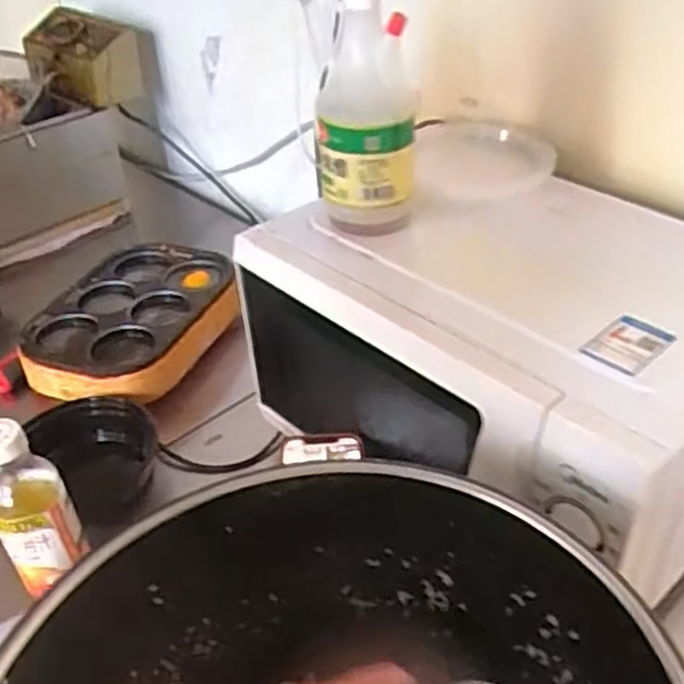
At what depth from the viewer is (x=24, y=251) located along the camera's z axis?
4.315 feet

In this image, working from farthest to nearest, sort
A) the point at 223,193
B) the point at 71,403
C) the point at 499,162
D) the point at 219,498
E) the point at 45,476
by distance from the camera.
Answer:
1. the point at 223,193
2. the point at 71,403
3. the point at 499,162
4. the point at 45,476
5. the point at 219,498

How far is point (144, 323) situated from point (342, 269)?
43.9 cm

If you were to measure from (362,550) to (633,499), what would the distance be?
197 mm

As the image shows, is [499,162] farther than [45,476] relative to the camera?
Yes

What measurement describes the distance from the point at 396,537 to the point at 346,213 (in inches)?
12.38

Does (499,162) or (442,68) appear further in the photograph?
(442,68)

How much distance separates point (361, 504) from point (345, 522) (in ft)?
0.075

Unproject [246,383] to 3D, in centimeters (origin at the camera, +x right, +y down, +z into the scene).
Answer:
(-12.4, 5.5, 99.2)

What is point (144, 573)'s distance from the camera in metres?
0.495

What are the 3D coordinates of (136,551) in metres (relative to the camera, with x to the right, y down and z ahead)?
(-0.129, 0.132, 0.478)

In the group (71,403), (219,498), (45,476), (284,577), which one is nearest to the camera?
(219,498)

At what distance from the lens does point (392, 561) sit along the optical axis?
22.02 inches

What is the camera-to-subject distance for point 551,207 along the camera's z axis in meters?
0.743

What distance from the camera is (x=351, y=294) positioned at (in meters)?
0.669

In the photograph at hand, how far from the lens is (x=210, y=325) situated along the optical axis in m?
1.049

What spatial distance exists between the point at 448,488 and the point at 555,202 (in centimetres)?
36.9

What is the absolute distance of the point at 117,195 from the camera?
146.0 cm

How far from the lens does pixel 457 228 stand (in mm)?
743

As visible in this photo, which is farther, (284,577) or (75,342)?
(75,342)

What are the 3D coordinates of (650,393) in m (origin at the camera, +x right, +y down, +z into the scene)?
(0.219, 0.037, 0.527)

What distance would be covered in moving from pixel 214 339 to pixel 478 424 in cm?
56.2

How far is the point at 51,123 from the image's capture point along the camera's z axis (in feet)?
4.207
